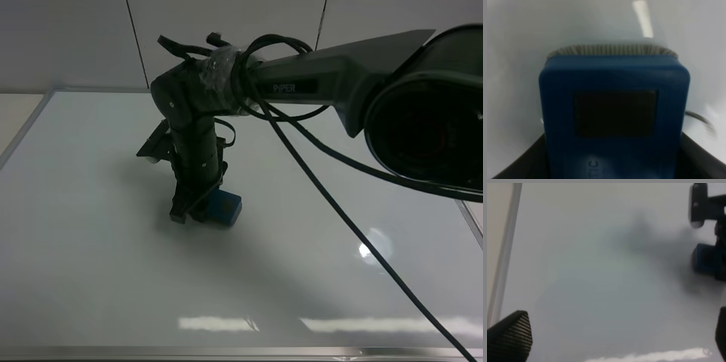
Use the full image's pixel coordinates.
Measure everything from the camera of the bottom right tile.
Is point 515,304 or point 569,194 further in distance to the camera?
point 569,194

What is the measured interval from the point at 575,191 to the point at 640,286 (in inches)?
12.71

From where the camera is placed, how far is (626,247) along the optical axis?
0.439m

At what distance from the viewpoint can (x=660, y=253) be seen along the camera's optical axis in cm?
43.1

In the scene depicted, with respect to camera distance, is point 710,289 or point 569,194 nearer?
point 710,289

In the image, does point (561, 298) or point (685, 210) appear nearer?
point (561, 298)

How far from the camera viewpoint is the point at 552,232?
455 millimetres

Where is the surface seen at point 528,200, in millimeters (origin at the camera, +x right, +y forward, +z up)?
(-209, 504, 174)

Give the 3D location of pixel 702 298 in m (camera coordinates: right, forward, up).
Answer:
(0.198, 0.382, -0.070)

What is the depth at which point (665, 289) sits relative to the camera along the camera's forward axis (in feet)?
1.278

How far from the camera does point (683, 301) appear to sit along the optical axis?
14.88 inches

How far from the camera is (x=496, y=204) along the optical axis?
480mm

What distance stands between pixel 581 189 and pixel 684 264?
342 mm

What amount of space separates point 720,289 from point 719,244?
96 mm

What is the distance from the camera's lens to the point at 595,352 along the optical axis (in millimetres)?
329

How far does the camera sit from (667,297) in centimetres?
38.2

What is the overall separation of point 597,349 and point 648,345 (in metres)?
0.091
